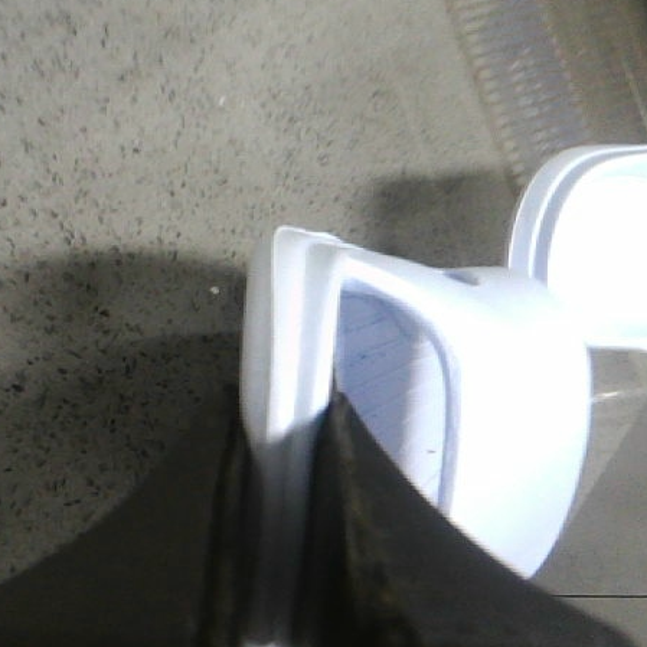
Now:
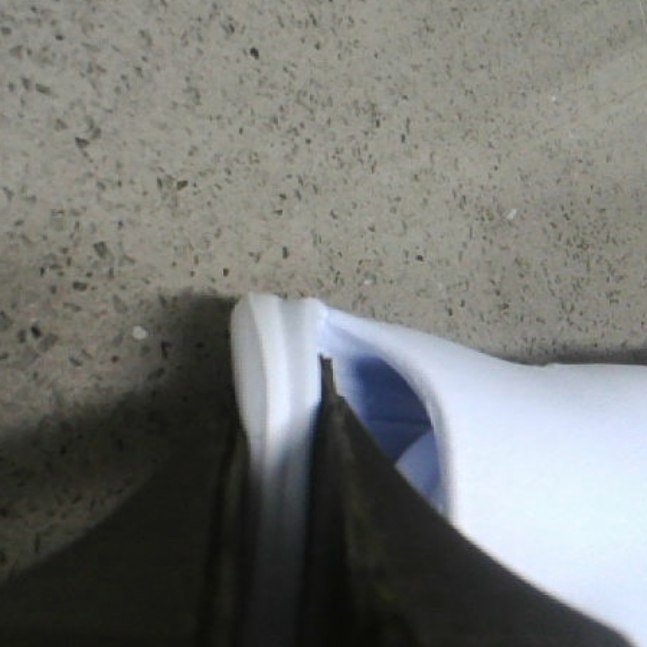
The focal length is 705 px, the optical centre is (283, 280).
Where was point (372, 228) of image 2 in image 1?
[84, 130]
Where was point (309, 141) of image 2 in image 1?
[4, 56]
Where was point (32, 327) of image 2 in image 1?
out of view
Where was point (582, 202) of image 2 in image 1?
[288, 82]
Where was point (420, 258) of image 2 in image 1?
[136, 151]
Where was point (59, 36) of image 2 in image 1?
out of view
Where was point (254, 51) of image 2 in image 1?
out of view
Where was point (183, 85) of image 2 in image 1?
out of view
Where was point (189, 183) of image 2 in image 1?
out of view
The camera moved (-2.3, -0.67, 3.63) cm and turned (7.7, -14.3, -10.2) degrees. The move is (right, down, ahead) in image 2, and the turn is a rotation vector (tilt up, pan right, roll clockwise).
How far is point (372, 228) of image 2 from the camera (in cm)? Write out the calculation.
Match in image 1: (84, 130)
Lens distortion: small
Corrected for the turn = (84, 130) rotated by (-7.7, 14.3, 10.2) degrees = (286, 214)
Parallax in x = 286 - 372 = -86 px
Pixels from centre = 286 - 283 = 3 px
Depth = (focal length × move right - pixels from centre × move ahead) / parallax = (705 × (-2.3) - 3 × 3.63) / (-86) = (-1621.5 - 10.89) / (-86) = -1632.39 / (-86) = 19.0 cm
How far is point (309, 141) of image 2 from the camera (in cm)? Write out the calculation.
Match in image 1: (4, 56)
Lens distortion: small
Corrected for the turn = (4, 56) rotated by (-7.7, 14.3, 10.2) degrees = (229, 140)
Parallax in x = 229 - 309 = -80 px
Pixels from centre = 229 - 283 = -54 px
Depth = (focal length × move right - pixels from centre × move ahead) / parallax = (705 × (-2.3) - (-54) × 3.63) / (-80) = (-1621.5 - (-196.02)) / (-80) = -1425.48 / (-80) = 17.8 cm
